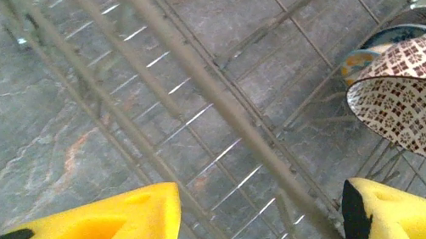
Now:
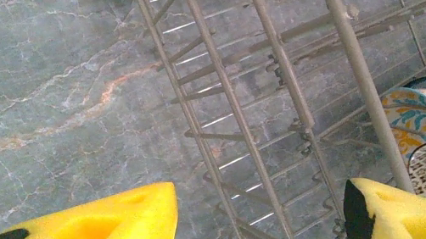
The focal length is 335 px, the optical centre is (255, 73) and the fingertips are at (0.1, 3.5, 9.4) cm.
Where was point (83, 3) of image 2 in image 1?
[16, 80]
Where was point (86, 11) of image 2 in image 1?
[22, 86]
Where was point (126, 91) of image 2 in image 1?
[89, 151]
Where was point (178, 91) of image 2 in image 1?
[140, 135]
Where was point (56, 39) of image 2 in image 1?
out of view
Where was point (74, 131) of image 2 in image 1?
[46, 211]
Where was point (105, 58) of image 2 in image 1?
[57, 126]
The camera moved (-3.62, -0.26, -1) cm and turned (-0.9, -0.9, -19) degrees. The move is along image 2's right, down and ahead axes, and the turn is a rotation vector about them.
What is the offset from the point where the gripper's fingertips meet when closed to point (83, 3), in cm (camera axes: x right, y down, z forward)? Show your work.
In image 1: (16, 80)
Lens distortion: small
With the camera's turn undone = (16, 80) rotated by (0.9, 0.9, 19) degrees = (35, -2)
Shift in x = 35 − 83 = -48 px
Pixels from centre = 35 − 255 = -220 px
Depth = (focal length × move right − pixels from centre × move ahead) / shift = (335 × (-3.62) − (-220) × (-1)) / (-48) = (-1212.7 − 220) / (-48) = -1432.7 / (-48) = 29.8 cm
Right of the camera ≈ -15.5 cm
Down from the camera ≈ -6.3 cm
Offset = (right, down, depth) − fingertips = (-15.5, -6.3, 29.8) − (0.1, 3.5, 9.4) = (-15.6, -9.8, 20.4) cm
Between the fingers? no
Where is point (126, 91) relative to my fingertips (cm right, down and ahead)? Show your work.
In image 1: (89, 151)
Lens distortion: small
With the camera's turn undone = (89, 151) rotated by (0.9, 0.9, 19) degrees = (81, 88)
Shift in x = 81 − 126 = -45 px
Pixels from centre = 81 − 255 = -174 px
Depth = (focal length × move right − pixels from centre × move ahead) / shift = (335 × (-3.62) − (-174) × (-1)) / (-45) = (-1212.7 − 174) / (-45) = -1386.7 / (-45) = 30.8 cm
Right of the camera = (x − centre x) × depth / focal length = (126 − 255) × 30.8 / 335 = -11.9 cm
Down from the camera = (y − centre y) × depth / focal length = (91 − 73) × 30.8 / 335 = 1.7 cm
Offset = (right, down, depth) − fingertips = (-11.9, 1.7, 30.8) − (0.1, 3.5, 9.4) = (-12.0, -1.8, 21.4) cm
Between the fingers? no
